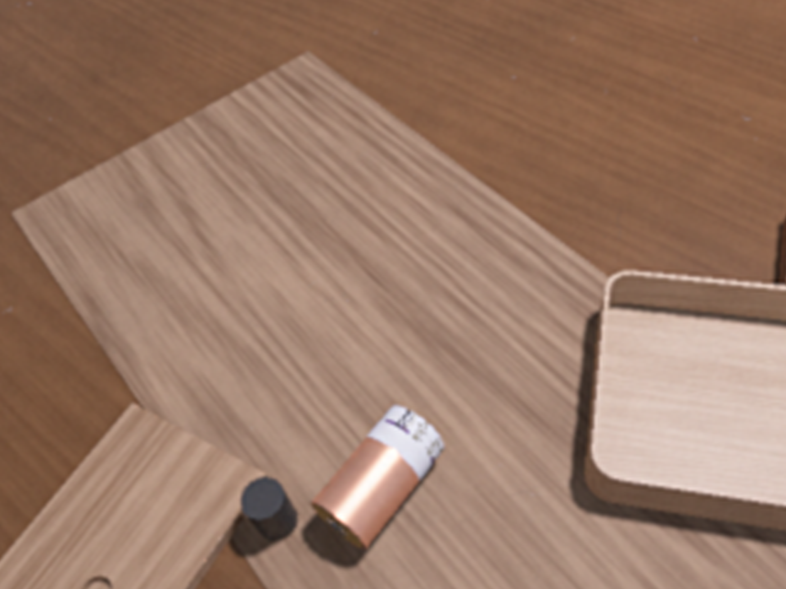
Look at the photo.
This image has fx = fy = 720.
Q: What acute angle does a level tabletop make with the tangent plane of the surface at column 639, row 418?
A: Approximately 0 deg.
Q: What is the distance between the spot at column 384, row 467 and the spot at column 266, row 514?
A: Approximately 0.057 m.
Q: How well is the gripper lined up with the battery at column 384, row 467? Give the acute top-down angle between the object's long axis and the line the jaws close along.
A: Approximately 51 deg.
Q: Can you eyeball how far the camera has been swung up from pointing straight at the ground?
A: Approximately 39 deg.
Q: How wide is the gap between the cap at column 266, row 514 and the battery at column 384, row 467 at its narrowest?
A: Approximately 0.010 m.
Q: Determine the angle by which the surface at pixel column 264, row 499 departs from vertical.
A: Approximately 89 deg.
